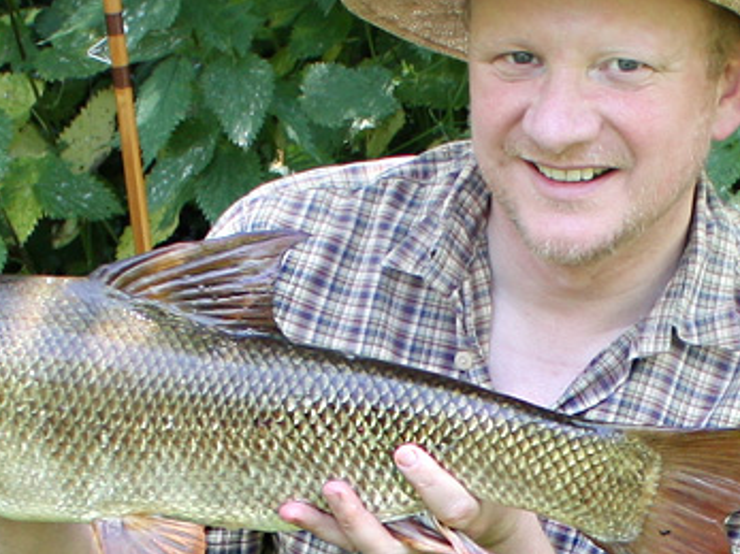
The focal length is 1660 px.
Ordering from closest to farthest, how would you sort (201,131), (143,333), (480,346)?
(143,333)
(480,346)
(201,131)

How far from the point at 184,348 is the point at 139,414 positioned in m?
0.09

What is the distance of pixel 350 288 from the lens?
2.39 meters

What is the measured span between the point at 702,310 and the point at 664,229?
134 millimetres

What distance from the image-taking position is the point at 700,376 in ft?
7.48

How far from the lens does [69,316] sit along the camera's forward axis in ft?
6.28

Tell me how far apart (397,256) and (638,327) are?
1.16 ft

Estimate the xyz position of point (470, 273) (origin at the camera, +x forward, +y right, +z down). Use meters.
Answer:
(2.39, 0.14, 0.00)

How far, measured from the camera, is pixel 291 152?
3.61 m

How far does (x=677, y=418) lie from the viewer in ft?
7.37

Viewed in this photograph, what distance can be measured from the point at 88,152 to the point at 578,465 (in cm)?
207

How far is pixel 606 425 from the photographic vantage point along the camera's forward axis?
1951 mm

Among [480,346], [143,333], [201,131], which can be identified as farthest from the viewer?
[201,131]

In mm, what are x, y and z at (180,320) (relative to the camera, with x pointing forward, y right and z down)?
(1949, -223, 51)

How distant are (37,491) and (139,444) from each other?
130mm

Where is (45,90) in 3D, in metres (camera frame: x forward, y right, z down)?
(3.75, -0.74, -0.42)

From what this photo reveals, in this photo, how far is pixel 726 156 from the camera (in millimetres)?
3146

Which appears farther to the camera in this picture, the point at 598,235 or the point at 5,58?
the point at 5,58

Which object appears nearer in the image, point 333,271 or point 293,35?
point 333,271

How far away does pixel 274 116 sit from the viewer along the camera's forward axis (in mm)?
3582

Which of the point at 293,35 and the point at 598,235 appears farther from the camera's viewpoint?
the point at 293,35

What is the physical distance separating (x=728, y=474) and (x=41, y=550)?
2.86 feet

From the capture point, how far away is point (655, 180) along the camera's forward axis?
2201 millimetres
